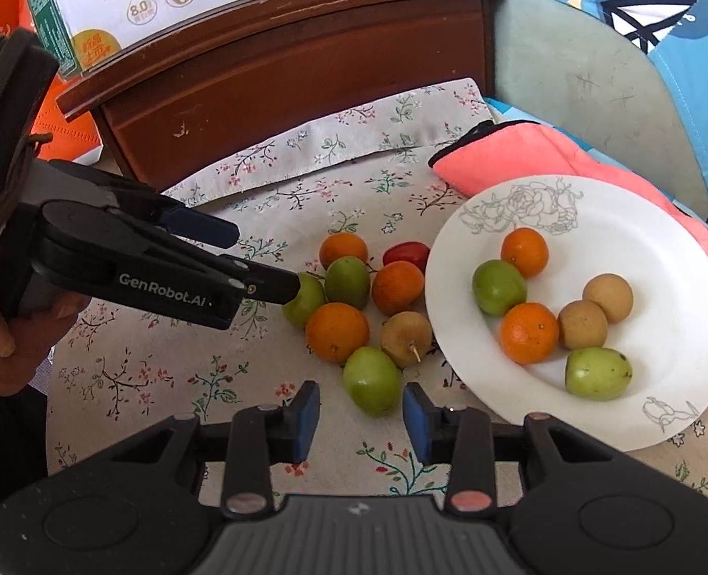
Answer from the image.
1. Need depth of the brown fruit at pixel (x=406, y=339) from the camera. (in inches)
7.5 in
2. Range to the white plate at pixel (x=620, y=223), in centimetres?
22.3 cm
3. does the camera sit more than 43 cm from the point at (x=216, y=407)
No
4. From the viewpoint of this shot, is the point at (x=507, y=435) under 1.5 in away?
No
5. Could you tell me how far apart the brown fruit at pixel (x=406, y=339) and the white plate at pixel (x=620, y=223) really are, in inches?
7.2 in
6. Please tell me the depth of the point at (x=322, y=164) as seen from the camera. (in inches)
14.0 in
